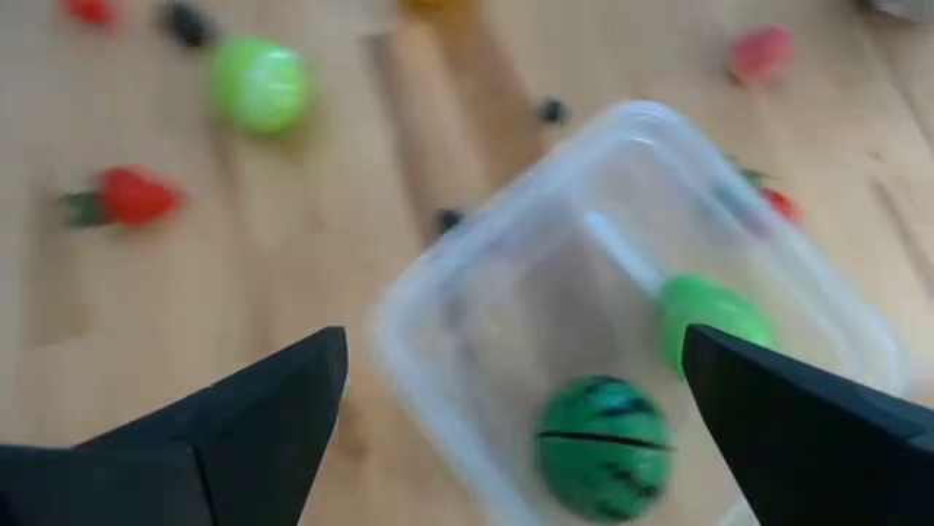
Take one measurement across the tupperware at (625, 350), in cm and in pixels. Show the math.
True span ≈ 18.6 cm
Endpoints: (490, 201), (722, 458)
Apparent span = √((722 - 490)² + (458 - 201)²) = 346 px
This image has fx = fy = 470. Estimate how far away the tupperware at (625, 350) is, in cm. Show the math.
Distance = focal length · true span / apparent span = 470 · 18.6 / 346 = 25.3 cm
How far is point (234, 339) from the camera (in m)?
0.253
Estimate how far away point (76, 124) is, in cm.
27.8
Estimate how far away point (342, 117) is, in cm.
28.2
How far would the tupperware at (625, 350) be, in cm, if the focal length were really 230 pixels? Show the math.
Distance = focal length · true span / apparent span = 230 · 18.6 / 346 = 12.4 cm
